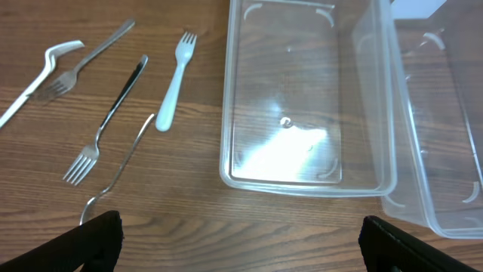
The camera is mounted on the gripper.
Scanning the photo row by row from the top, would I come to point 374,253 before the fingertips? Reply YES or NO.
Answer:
NO.
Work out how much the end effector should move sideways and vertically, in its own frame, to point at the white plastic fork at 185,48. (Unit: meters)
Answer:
Left: 0.086 m; up: 0.029 m.
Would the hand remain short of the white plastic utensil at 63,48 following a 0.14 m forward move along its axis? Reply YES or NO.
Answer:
YES.
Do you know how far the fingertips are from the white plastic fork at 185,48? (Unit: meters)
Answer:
About 0.330 m.
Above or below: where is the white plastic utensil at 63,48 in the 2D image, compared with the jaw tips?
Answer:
Above.
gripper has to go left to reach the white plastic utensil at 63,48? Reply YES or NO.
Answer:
YES.
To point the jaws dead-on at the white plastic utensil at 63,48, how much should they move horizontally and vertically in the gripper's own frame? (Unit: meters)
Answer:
Left: 0.264 m; up: 0.032 m.
